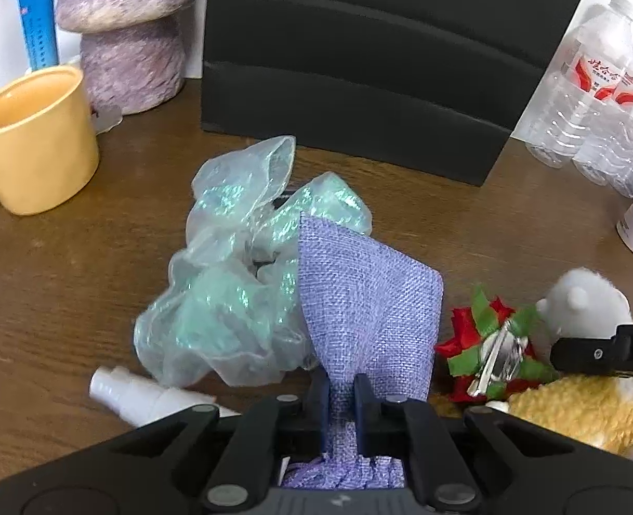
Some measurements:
<question>Find the yellow mug. Give the pixel, then the depth in cm.</question>
<answer>column 34, row 145, 19.7 centimeters</answer>
<question>For the log: distance between the spot at pixel column 445, row 226 and the small white bottle at column 138, row 397 in cm?</question>
<answer>23.6 centimeters</answer>
<question>How far from the camera would you say the tall black box at column 372, row 51 is in cm?</question>
<answer>24.9 centimeters</answer>
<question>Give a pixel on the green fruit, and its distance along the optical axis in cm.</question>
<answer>not in this picture</answer>
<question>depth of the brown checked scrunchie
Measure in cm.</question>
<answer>not in this picture</answer>
